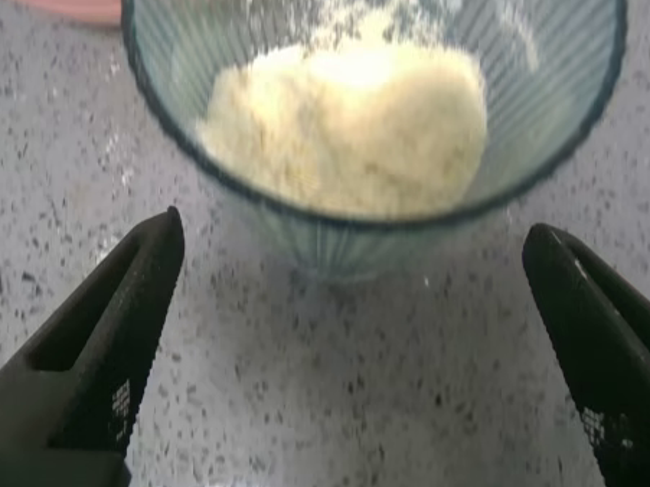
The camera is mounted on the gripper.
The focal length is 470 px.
Between the spot at 288,219 and the spot at 500,360, the lens is nearest to the spot at 288,219.
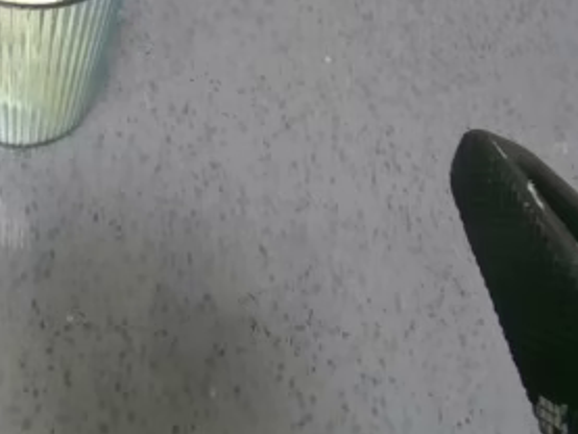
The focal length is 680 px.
Between the cup at 26,21 and the spot at 370,174, the lens is nearest to the cup at 26,21.
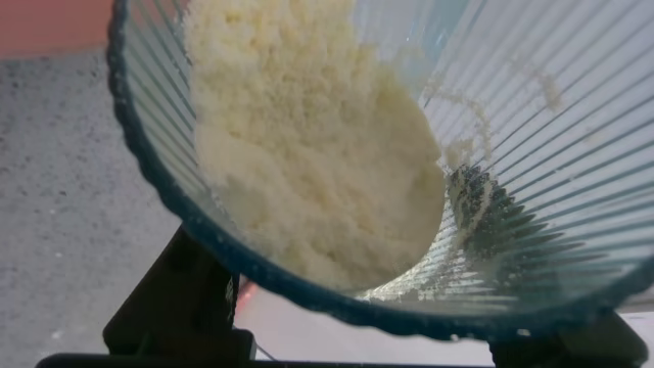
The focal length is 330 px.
Between the spot at 67,212 and the spot at 100,102, the lens is nearest to the spot at 100,102.
